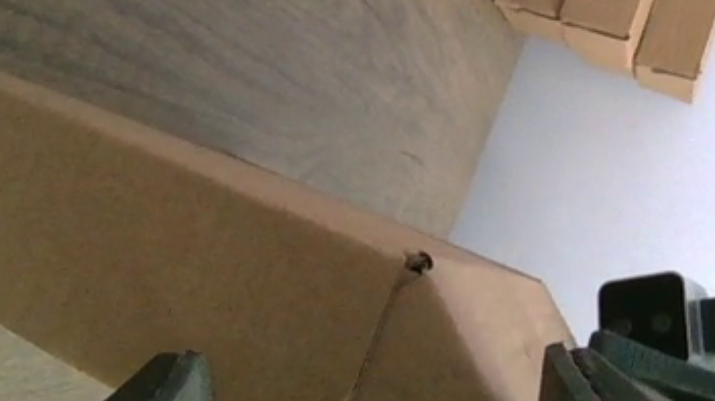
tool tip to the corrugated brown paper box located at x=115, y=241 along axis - 1.9 cm
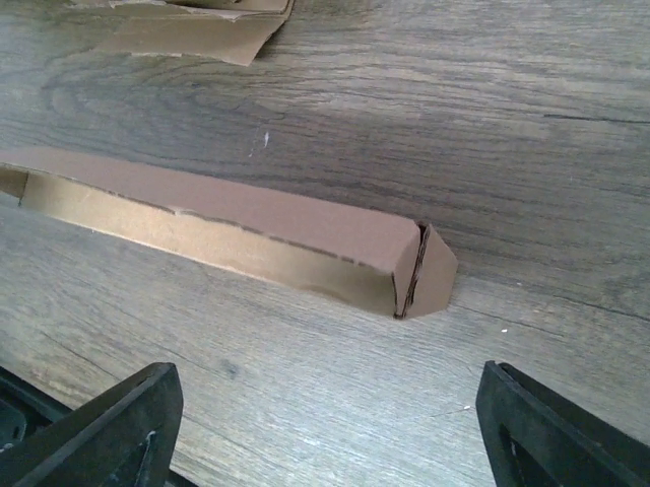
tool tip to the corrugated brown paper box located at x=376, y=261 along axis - 2.1 cm
